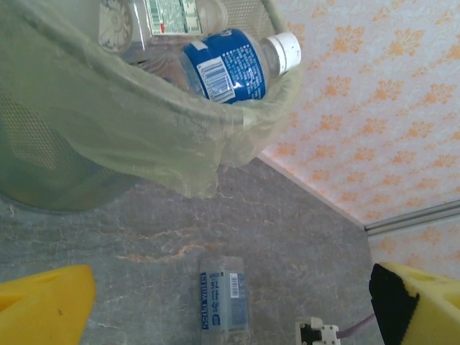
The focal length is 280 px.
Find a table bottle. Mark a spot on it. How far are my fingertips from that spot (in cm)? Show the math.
Where the fingertips would meet: pixel (230, 277), depth ≈ 9.4 cm
Table bottle: pixel (224, 302), depth ≈ 38.5 cm
Forward = object depth - fingertip depth = 38.5 - 9.4 = 29.1 cm
Right of the fingertips ≈ -0.4 cm
Down from the fingertips ≈ 14.2 cm
Total distance = √(forward² + right² + down²) = √(29.1² + (-0.4)² + 14.2²) = 32.4 cm
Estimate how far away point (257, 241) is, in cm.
55.5
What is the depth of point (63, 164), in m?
0.22
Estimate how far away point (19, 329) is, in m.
0.07
